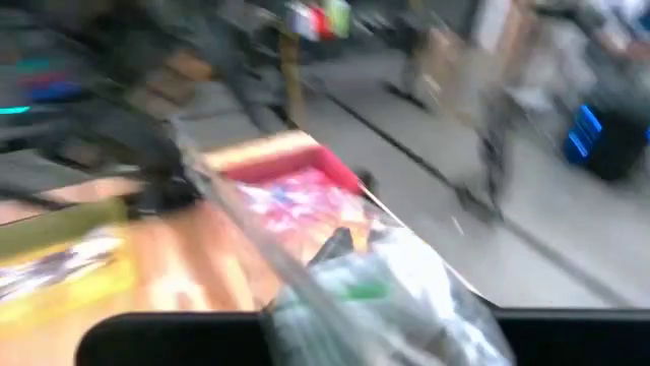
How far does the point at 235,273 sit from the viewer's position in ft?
1.893

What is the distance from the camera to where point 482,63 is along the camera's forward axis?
11.325 ft

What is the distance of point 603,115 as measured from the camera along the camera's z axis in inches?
93.13

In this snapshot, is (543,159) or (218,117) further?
(218,117)

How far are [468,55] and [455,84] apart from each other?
327mm

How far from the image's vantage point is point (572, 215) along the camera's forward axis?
2151mm

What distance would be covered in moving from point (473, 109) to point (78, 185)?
3449mm

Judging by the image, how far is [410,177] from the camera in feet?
7.864

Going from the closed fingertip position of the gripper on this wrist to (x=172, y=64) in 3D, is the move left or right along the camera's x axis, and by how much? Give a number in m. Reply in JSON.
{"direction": "left", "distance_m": 0.123}

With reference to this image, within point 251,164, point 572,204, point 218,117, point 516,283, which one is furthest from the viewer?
point 218,117

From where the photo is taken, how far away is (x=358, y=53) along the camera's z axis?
14.556 feet

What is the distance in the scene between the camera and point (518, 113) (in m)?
3.418

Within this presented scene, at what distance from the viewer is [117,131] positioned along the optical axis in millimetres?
225

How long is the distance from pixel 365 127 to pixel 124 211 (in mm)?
2553

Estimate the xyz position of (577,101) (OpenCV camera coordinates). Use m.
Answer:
(2.039, -0.677, 2.696)

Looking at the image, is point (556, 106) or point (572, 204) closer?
point (572, 204)

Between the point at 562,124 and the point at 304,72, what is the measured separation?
8.836ft

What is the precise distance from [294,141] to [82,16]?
0.749m

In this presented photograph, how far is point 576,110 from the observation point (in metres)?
2.649

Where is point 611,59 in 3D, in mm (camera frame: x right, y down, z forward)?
(2087, -917, 2421)

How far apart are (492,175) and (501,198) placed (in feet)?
0.577

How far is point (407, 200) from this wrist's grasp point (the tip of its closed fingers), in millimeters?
2119

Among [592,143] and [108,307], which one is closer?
[108,307]

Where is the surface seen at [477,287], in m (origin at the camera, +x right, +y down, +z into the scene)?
(0.731, 0.519, 1.631)

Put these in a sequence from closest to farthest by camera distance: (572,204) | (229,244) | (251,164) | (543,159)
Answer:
(229,244), (251,164), (572,204), (543,159)

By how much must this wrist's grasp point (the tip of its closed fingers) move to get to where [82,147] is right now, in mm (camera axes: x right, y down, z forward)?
(-183, -43, 117)

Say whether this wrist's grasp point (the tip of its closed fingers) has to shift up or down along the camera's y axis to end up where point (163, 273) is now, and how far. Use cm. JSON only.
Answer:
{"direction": "down", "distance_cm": 13.9}
